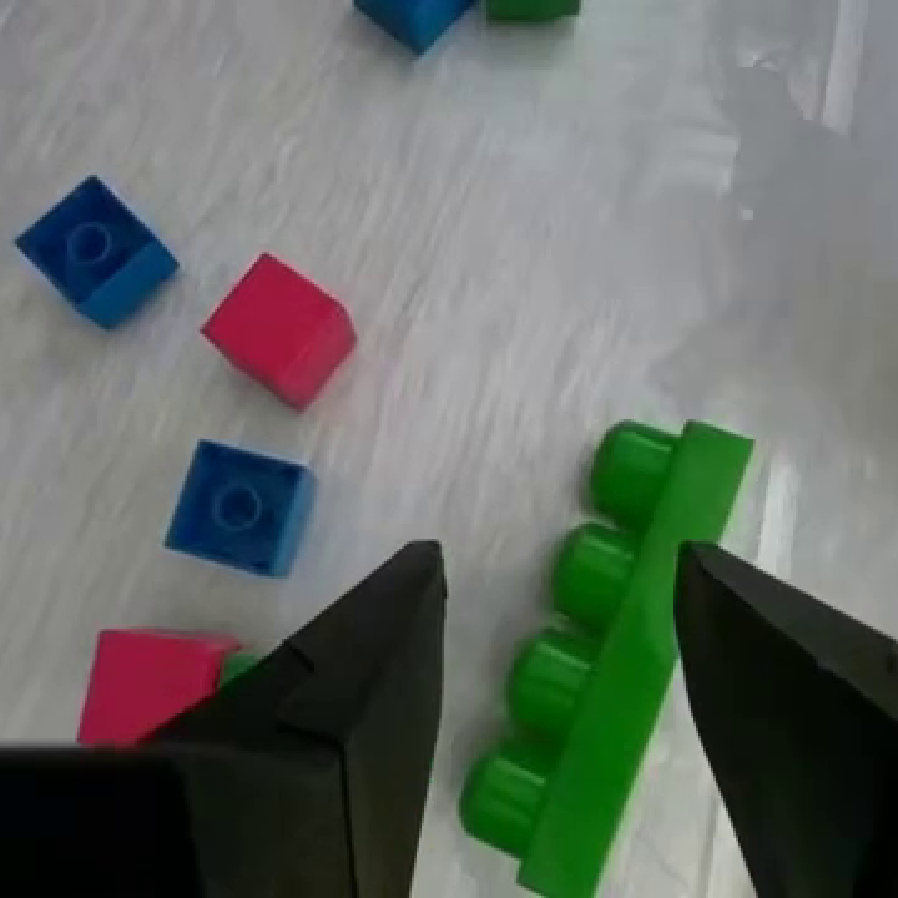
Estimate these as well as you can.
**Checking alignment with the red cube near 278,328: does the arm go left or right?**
Left.

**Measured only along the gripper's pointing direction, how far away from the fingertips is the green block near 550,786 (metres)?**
0.066 m.

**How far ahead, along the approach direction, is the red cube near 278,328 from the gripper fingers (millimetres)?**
129 mm.

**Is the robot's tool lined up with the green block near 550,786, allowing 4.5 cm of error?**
No.

